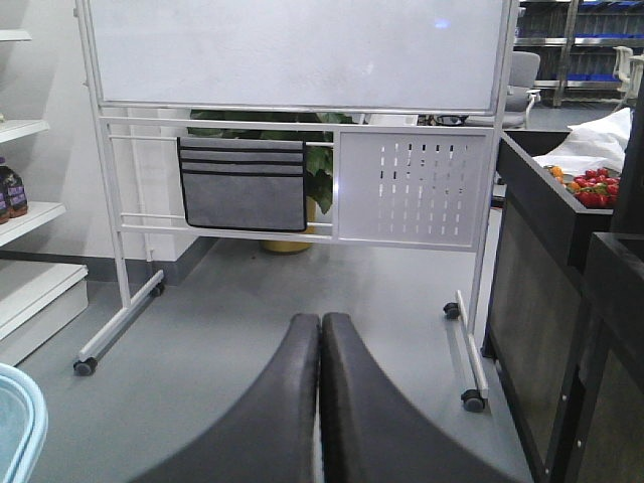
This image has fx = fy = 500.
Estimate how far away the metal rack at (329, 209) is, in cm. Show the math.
Real span ~ 120.1 cm
Edges: (105, 189), (486, 223)
Apparent span = sqrt((486 - 105)**2 + (223 - 189)**2) = 383 px
Depth = focal length * real span / apparent span = 500 * 120.1 / 383 = 156.8 cm
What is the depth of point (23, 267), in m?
1.935
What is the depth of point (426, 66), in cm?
136.1
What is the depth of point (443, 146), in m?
1.431
